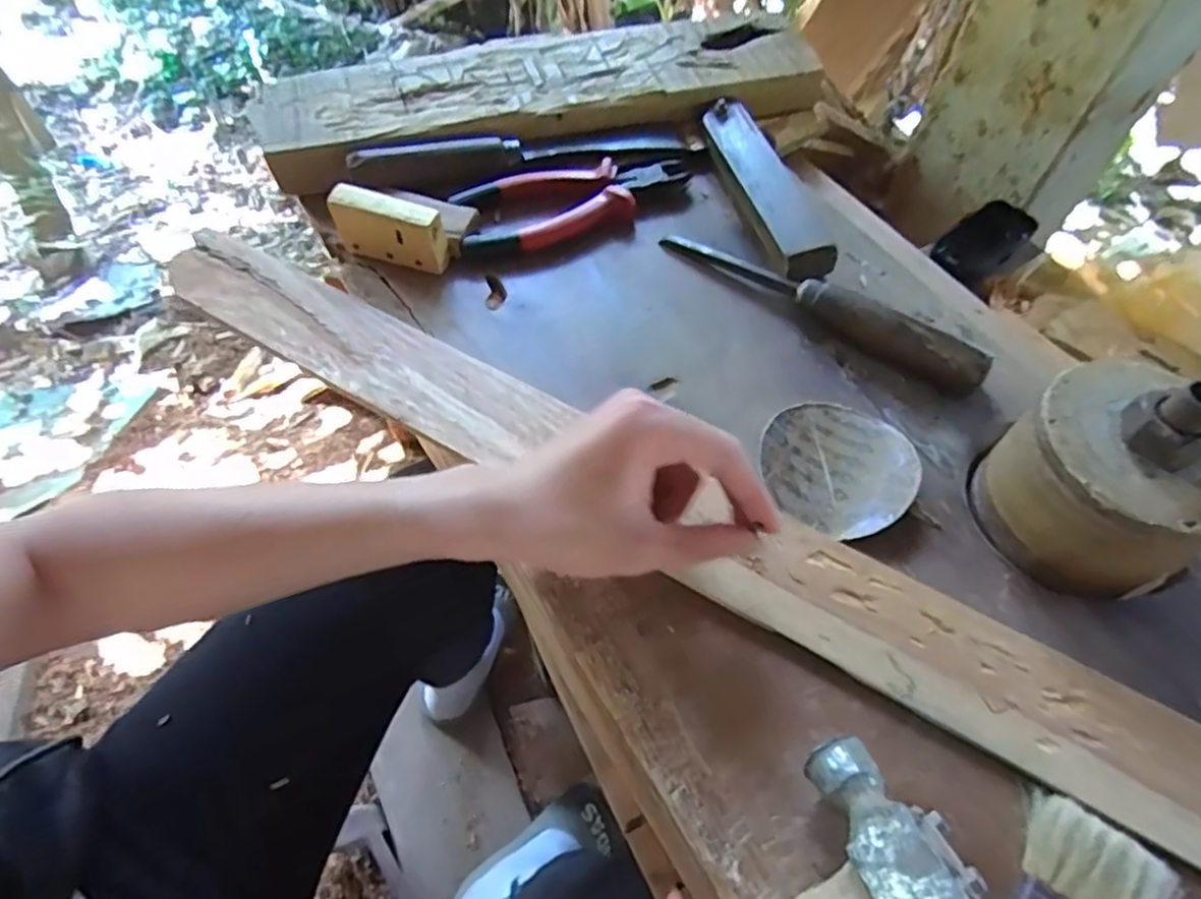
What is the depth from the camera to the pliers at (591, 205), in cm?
52.5
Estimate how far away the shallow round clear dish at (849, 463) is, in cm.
39.7
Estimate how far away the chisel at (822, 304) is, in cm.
46.1
